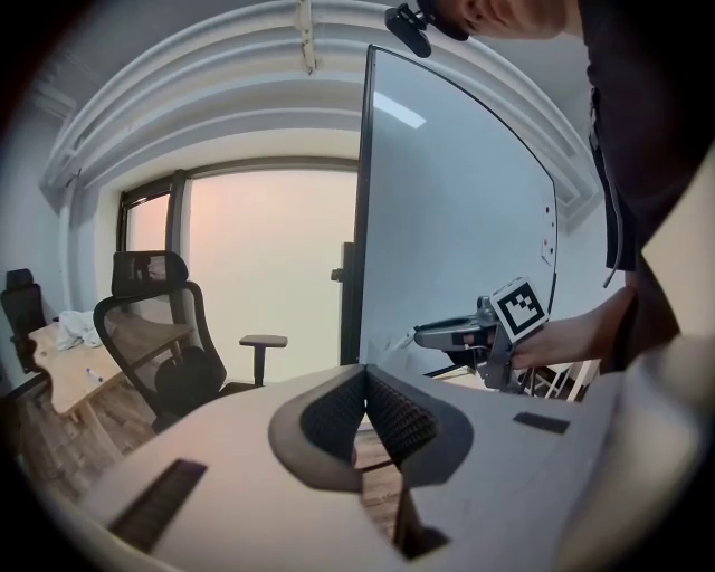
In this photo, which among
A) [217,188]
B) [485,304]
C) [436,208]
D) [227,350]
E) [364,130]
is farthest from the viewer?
[227,350]

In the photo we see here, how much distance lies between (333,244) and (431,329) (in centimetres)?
94.9

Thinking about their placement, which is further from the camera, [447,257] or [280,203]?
[280,203]

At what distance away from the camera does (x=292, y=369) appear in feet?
3.71

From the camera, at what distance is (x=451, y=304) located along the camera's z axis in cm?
38.4

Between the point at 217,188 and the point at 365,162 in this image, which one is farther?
the point at 217,188

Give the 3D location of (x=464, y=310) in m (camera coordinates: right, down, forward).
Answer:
(0.275, 0.071, 0.403)

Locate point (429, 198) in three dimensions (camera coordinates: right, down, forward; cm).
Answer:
(14.6, -18.0, 32.1)

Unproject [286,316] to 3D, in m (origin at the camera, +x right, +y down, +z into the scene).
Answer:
(-0.506, 0.230, 1.088)

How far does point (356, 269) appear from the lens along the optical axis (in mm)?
293

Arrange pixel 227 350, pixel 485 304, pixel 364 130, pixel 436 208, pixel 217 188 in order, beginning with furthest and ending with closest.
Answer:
pixel 227 350
pixel 217 188
pixel 436 208
pixel 364 130
pixel 485 304

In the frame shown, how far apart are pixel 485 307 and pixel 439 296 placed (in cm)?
14.4

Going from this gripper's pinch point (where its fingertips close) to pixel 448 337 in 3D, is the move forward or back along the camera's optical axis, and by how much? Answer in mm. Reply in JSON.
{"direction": "forward", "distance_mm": 111}

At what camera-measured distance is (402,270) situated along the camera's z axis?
0.33 metres

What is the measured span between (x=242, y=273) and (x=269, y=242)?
280 mm

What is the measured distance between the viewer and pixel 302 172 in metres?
0.99

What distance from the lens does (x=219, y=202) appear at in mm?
911

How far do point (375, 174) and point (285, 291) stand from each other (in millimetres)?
985

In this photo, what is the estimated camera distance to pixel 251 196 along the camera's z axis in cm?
95.2

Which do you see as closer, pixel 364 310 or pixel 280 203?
pixel 364 310

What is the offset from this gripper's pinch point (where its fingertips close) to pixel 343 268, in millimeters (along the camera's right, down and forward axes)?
(-37, -78, 173)

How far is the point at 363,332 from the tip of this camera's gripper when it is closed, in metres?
0.22

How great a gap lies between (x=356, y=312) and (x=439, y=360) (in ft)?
0.93

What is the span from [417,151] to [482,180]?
228 millimetres

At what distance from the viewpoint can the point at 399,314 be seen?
0.34m

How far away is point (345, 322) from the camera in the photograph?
0.981ft

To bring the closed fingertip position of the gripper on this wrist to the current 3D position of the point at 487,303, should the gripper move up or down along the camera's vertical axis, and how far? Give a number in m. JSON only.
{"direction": "up", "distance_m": 0.022}
